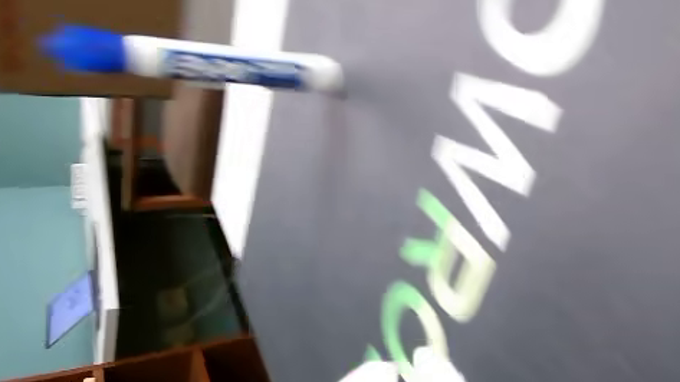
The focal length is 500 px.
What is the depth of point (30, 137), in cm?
246.7
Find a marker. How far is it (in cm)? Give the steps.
Position in the image: (193, 61)
Edges: (189, 81), (194, 41)
Span in pixels = sqrt((194 - 189)^2 + (81 - 41)^2) = 40 px
Physical span ≈ 1.7 cm
Depth = focal length * physical span / span in pixels = 500 * 1.7 / 40 = 21.2 cm
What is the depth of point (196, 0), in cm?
68.4
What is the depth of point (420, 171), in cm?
19.1
